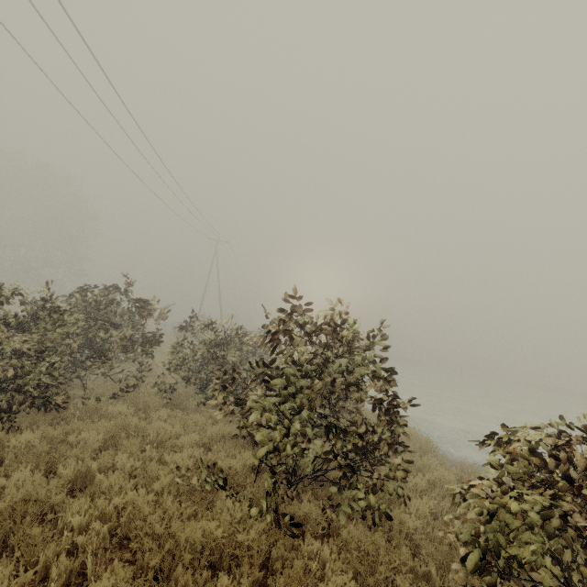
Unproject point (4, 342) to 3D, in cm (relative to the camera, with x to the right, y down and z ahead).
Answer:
(-557, 94, 564)

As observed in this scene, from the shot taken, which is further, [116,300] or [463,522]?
[116,300]

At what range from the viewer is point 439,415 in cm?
1692

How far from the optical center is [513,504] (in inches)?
107

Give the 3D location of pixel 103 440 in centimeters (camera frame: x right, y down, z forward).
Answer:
(-376, 291, 580)

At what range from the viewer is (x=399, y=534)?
520 centimetres

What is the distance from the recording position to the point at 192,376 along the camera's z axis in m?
8.84

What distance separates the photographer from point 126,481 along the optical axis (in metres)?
4.89

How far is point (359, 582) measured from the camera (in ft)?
12.0

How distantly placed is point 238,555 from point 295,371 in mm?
2476

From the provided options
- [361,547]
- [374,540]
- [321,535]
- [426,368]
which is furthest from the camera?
[426,368]

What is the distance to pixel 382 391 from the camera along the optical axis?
15.5 feet

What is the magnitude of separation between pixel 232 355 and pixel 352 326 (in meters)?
4.95

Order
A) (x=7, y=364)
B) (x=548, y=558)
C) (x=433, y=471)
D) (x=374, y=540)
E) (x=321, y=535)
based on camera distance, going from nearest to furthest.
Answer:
(x=548, y=558) → (x=374, y=540) → (x=321, y=535) → (x=7, y=364) → (x=433, y=471)

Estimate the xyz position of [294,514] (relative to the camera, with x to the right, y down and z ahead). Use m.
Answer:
(0.02, 3.95, 5.25)

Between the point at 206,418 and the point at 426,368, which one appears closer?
the point at 206,418

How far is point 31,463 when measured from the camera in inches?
187
